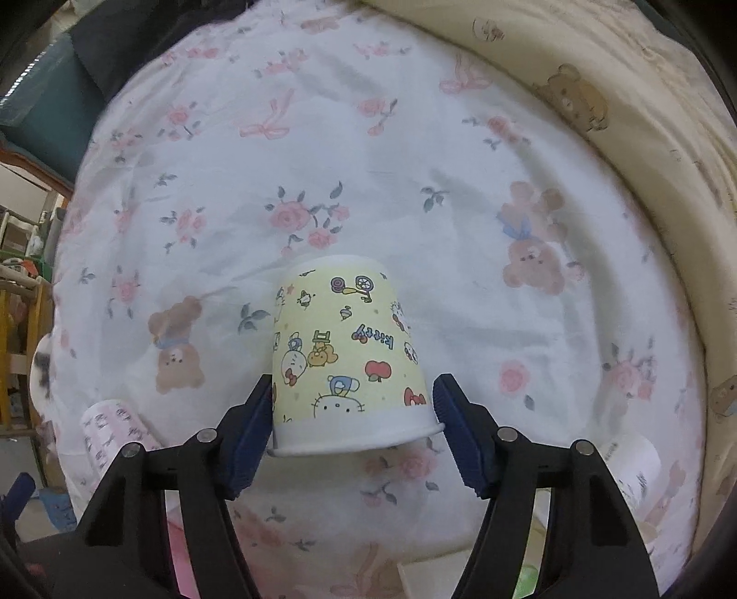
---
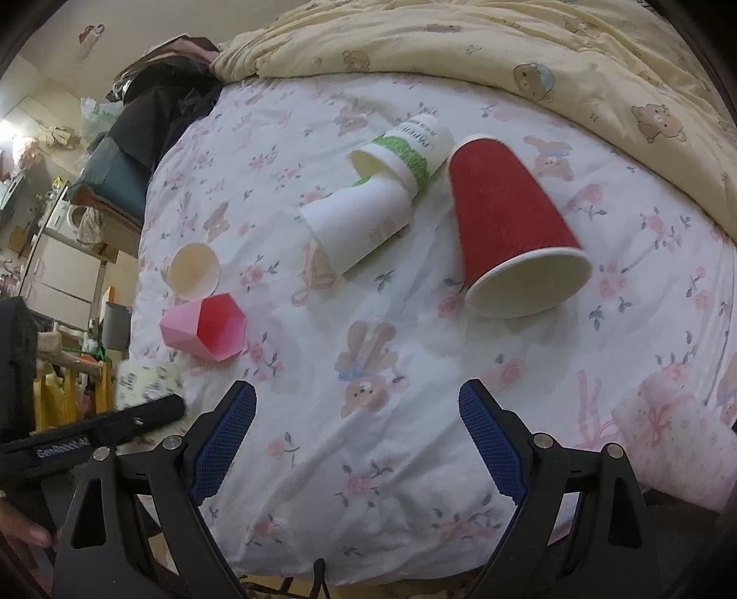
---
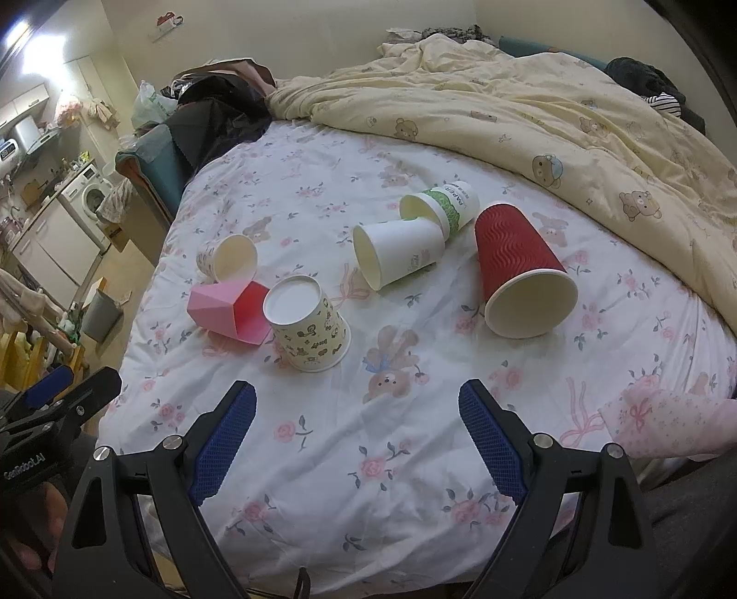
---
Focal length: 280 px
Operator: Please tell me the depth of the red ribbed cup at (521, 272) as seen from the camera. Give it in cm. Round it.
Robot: 19
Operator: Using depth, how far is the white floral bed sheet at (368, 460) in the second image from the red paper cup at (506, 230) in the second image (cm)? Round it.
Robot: 18
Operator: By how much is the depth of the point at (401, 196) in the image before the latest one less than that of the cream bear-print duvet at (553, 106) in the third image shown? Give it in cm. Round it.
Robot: 17
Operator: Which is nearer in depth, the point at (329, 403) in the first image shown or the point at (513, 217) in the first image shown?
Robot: point at (329, 403) in the first image shown
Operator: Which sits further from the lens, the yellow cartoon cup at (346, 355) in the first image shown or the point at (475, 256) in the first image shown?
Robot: point at (475, 256) in the first image shown
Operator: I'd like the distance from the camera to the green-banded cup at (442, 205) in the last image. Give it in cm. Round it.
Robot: 28
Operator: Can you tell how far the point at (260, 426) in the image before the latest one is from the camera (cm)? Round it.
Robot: 23
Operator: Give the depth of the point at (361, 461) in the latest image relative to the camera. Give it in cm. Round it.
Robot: 19
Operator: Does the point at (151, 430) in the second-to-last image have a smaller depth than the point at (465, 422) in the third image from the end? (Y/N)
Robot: N
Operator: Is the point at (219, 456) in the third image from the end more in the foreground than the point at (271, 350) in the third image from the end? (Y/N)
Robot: Y
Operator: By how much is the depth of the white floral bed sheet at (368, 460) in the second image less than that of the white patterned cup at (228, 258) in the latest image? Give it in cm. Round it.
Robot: 14
